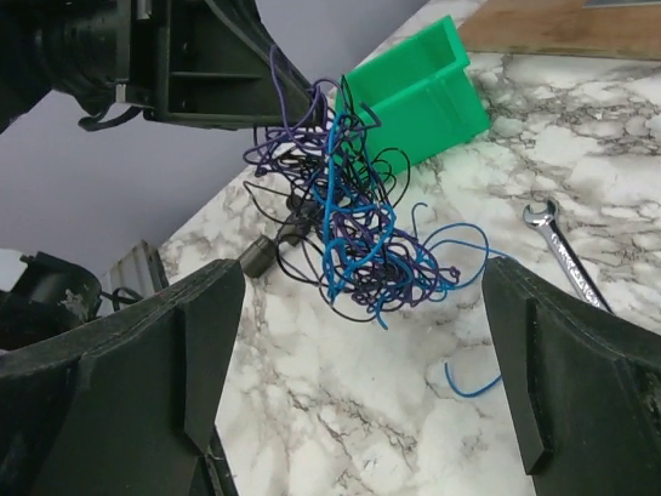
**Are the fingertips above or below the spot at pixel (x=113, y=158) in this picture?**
Below

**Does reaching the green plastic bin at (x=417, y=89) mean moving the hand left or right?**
Right

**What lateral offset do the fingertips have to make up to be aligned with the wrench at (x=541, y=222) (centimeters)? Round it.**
12 cm to the right

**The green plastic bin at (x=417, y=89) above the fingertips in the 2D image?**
Yes

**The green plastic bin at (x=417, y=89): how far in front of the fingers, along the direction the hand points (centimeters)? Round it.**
Roughly 27 cm

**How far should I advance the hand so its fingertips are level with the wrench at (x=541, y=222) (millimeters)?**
Roughly 131 mm

